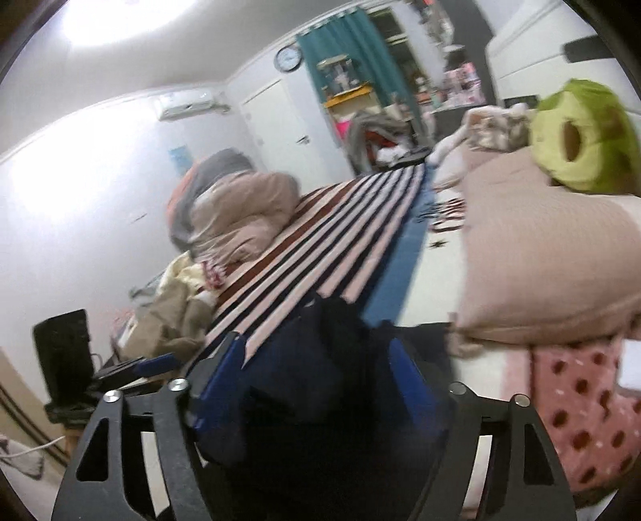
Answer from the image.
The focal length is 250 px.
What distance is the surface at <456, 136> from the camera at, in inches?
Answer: The camera is 32.6 inches from the surface at <456, 136>.
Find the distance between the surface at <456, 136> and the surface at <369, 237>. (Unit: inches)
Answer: roughly 28.0 inches
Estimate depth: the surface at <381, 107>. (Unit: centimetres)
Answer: 231.0 centimetres.
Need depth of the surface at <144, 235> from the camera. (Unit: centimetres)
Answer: About 205.7 centimetres from the camera.
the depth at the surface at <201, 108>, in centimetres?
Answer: It's 251.3 centimetres away.
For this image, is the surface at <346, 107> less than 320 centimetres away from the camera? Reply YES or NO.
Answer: YES.
